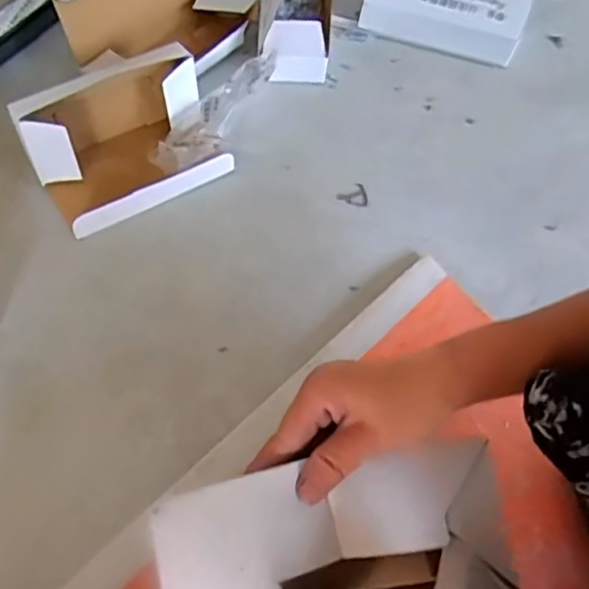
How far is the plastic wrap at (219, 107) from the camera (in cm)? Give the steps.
Edge pixels: (154, 162), (274, 64)
Actual size ≈ 19.9 cm
Size in pixels = √((274 − 154)² + (162 − 64)²) = 155 px
Focal length ≈ 580 px
Distance = focal length × actual size ÷ size in pixels = 580 × 19.9 ÷ 155 = 74.5 cm
